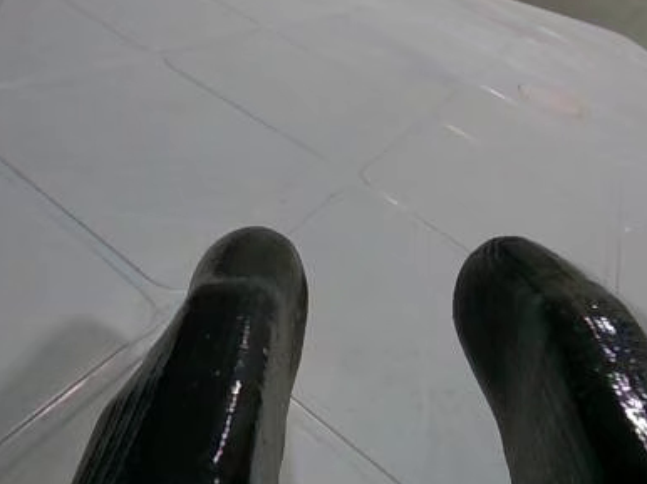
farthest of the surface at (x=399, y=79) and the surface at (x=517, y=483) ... surface at (x=399, y=79)
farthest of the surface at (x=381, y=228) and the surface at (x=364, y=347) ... surface at (x=381, y=228)
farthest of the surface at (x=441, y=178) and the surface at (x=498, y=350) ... surface at (x=441, y=178)
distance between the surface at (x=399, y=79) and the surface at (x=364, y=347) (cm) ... 25.8
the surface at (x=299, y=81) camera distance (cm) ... 35.0
